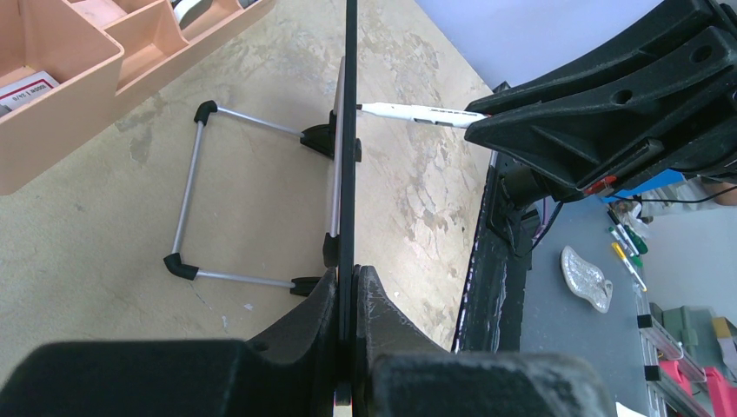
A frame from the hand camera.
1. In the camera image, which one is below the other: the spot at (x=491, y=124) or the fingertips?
the fingertips
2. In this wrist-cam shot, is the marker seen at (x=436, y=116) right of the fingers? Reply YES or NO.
YES
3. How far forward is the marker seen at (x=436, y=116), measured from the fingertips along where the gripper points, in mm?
110
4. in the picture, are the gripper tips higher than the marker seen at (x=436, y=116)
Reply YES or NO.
NO
